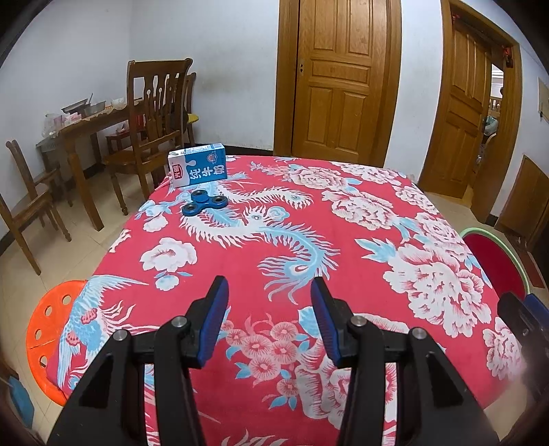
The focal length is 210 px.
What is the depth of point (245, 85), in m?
1.55
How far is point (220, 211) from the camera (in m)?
0.31
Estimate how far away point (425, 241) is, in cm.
26.0
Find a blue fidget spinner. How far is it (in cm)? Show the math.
Location: (203, 203)
Edge pixels: (183, 206), (222, 195)
Apparent size = sqrt((222 - 183)^2 + (206 - 195)^2) = 41 px
Physical size: about 6.4 cm
Distance from the camera = focal length * physical size / apparent size = 210 * 6.4 / 41 = 32.8 cm
